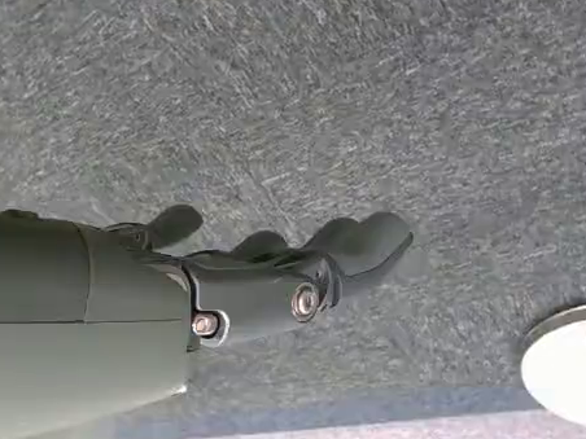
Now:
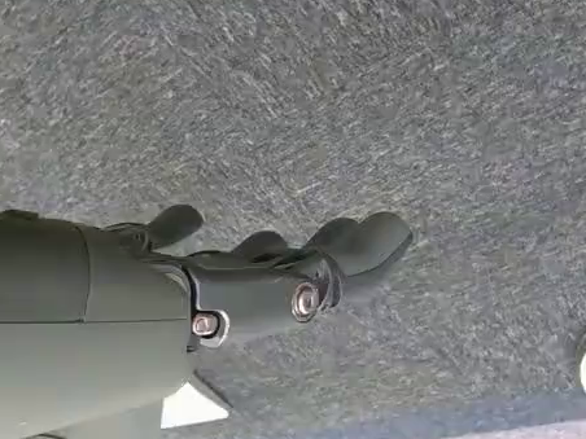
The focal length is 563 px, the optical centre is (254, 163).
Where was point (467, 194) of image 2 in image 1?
[429, 194]
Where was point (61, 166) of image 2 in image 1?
[33, 139]
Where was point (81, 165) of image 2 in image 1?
[53, 139]
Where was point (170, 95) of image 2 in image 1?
[146, 78]
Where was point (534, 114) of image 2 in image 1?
[497, 123]
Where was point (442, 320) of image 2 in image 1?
[397, 311]
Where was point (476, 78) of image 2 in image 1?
[445, 84]
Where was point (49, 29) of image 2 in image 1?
[29, 2]
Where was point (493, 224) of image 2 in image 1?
[451, 224]
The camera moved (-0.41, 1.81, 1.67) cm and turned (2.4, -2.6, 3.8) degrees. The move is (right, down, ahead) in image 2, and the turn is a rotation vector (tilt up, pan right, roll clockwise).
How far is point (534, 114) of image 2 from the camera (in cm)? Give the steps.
Match in image 1: (497, 123)
Lens distortion: small
Corrected for the turn = (497, 123) rotated by (-2.4, 2.6, -3.8) degrees = (525, 129)
Parallax in y = 129 - 114 = 15 px
Pixels from centre = 129 - 163 = -34 px
Depth = (focal length * move down - pixels from centre * move ahead) / parallax = (563 * 1.81 - (-34) * 1.67) / 15 = (1019.03 - (-56.78)) / 15 = 1075.81 / 15 = 71.7 cm
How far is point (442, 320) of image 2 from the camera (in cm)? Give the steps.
Match in image 1: (397, 311)
Lens distortion: small
Corrected for the turn = (397, 311) rotated by (-2.4, 2.6, -3.8) degrees = (437, 328)
Parallax in y = 328 - 320 = 8 px, too small to triangulate
Depth by eye: about 98.7 cm
